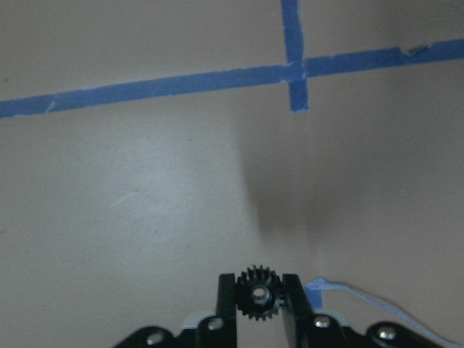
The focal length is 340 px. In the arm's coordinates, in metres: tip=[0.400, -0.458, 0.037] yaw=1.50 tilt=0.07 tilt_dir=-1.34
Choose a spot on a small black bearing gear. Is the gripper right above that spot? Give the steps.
Small black bearing gear: at (259, 296)
Going straight down, the gripper lands at: (257, 259)
Offset right in the image ≈ 0.001 m
Offset up in the image ≈ 0.006 m (measured in the arm's xy plane; from this camera angle, the point appears below the landing spot)
Image right, in the arm's axes = (cos(yaw), sin(yaw)) = (cos(1.50), sin(1.50)) = (0.071, 0.997)
Image up, in the arm's axes = (-sin(yaw), cos(yaw)) = (-0.997, 0.071)
Move = offset right × image right + offset up × image up = 0.001 × (0.071, 0.997) + 0.006 × (-0.997, 0.071) = (-0.006, 0.001) m
Goal = tip + move = (0.400, -0.458) + (-0.006, 0.001) = (0.394, -0.457) m
Length of the move = √((-0.006)² + 0.001²) = 0.006 m
Lined up (within 0.02 m)? 0.006 < 0.02, so yes
